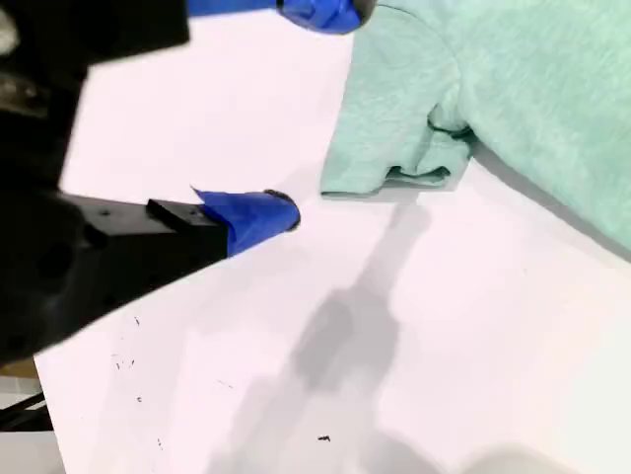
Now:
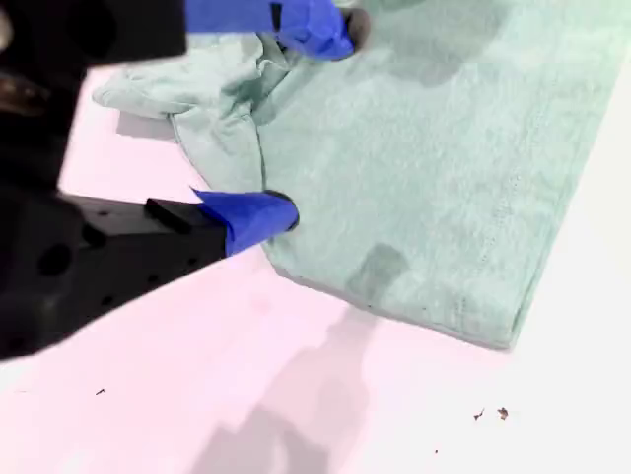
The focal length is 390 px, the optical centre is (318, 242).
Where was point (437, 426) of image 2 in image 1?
out of view
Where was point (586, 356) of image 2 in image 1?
out of view
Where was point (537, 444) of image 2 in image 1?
out of view
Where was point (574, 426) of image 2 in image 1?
out of view
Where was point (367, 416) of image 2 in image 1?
out of view
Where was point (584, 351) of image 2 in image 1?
out of view
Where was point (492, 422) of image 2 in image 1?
out of view
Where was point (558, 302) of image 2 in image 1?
out of view
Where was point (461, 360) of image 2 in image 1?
out of view
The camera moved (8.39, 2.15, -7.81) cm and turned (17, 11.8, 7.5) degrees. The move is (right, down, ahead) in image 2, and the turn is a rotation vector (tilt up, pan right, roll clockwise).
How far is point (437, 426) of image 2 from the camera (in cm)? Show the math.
Same point in image 1: out of view, so can't triangulate
Estimated depth ≈ 11.9 cm
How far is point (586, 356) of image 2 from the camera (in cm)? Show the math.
Same point in image 1: out of view, so can't triangulate
Estimated depth ≈ 10.7 cm
